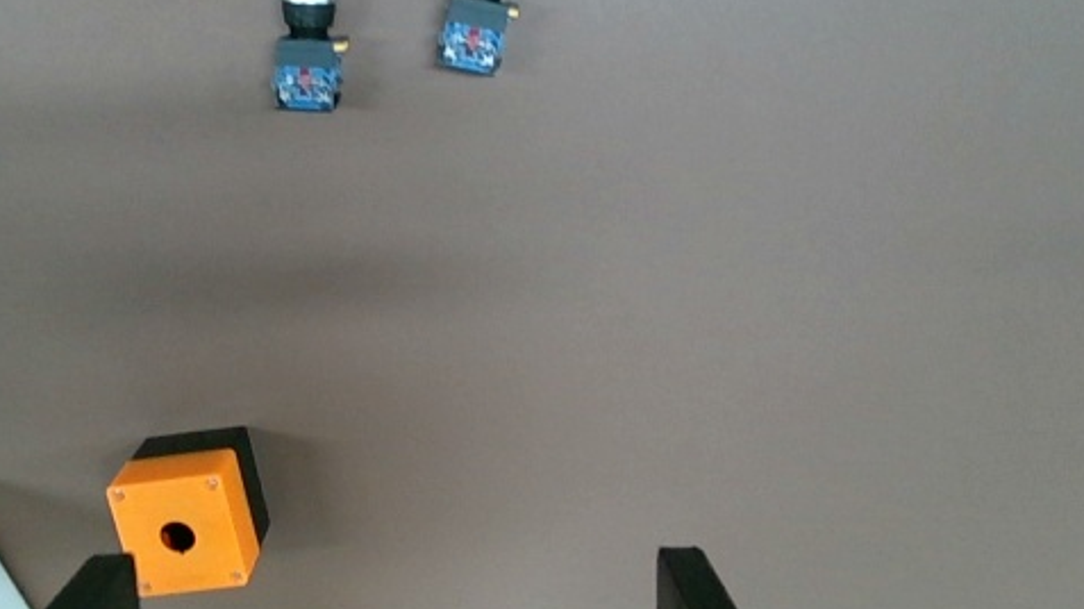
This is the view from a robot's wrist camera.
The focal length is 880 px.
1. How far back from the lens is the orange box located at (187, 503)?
Approx. 529 millimeters.
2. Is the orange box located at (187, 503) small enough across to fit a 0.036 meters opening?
No.
